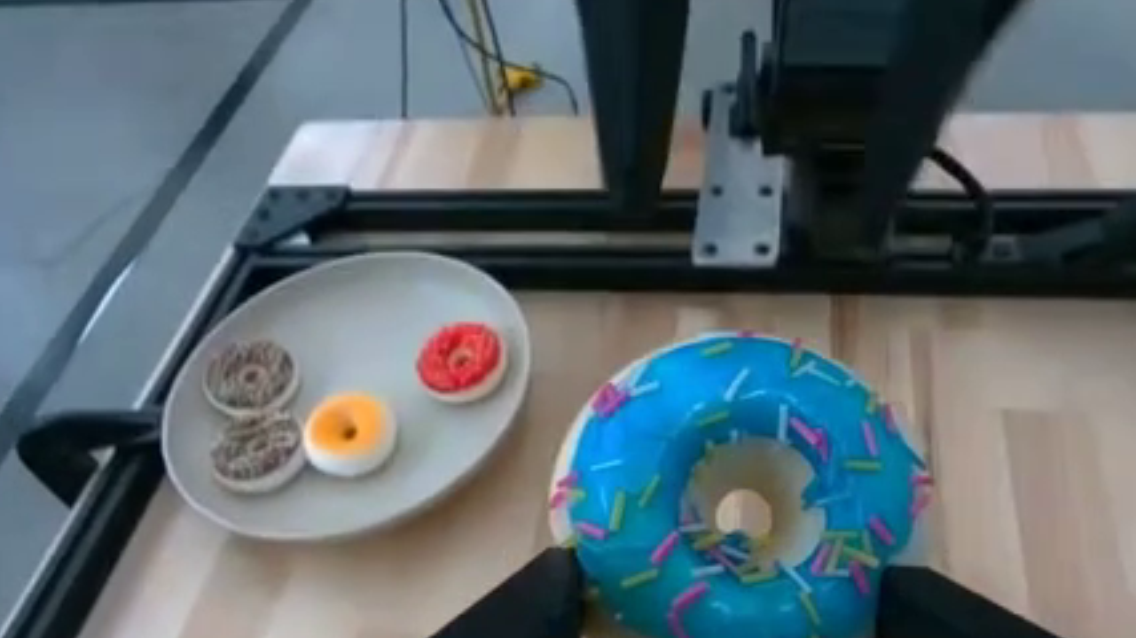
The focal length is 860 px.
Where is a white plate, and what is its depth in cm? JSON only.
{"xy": [400, 315], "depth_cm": 50.8}
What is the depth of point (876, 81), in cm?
39.2
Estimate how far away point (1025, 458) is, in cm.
42.6
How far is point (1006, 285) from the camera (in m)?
0.485
